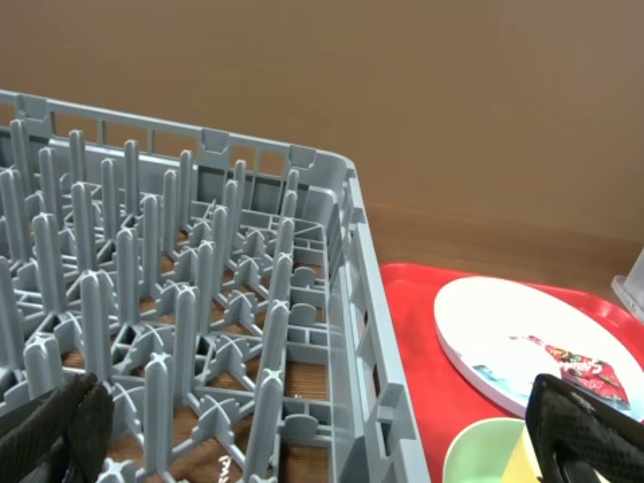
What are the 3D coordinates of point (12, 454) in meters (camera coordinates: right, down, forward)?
(-0.048, 0.033, 0.066)

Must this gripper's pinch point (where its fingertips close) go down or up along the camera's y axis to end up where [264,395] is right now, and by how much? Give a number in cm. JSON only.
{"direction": "down", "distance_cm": 3.7}

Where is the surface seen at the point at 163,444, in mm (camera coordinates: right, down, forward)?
(-81, 104, 220)

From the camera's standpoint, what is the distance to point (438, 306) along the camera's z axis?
15.85 inches

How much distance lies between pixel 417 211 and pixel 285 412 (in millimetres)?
422

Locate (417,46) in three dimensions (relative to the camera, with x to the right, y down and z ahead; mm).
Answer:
(121, -247, 550)

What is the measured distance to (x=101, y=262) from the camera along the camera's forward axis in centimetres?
37.1

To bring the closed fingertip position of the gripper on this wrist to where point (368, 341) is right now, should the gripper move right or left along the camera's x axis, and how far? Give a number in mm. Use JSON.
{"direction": "right", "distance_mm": 28}

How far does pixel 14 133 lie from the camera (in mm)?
429

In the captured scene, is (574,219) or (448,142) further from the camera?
(574,219)

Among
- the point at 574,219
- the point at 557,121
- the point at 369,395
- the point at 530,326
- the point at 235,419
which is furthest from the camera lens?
the point at 574,219

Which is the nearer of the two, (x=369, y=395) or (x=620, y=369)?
(x=369, y=395)

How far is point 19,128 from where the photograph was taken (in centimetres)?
43.0

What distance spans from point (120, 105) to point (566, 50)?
586 millimetres

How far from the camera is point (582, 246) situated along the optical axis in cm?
65.8

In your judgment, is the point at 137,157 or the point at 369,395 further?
the point at 137,157

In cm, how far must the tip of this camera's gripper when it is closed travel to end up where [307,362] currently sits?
25.0

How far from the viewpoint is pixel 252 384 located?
0.293 m

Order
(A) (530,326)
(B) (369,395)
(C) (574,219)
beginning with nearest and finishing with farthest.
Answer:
(B) (369,395) < (A) (530,326) < (C) (574,219)

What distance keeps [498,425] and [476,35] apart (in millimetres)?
477

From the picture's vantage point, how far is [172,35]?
524mm

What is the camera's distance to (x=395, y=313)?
414 mm

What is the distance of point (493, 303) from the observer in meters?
0.440

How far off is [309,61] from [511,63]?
0.871ft

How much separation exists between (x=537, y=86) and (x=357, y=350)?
0.499m

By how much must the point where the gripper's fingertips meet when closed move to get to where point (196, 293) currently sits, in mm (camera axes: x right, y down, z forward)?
(-70, -5, 151)

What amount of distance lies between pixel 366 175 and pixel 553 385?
56.0cm
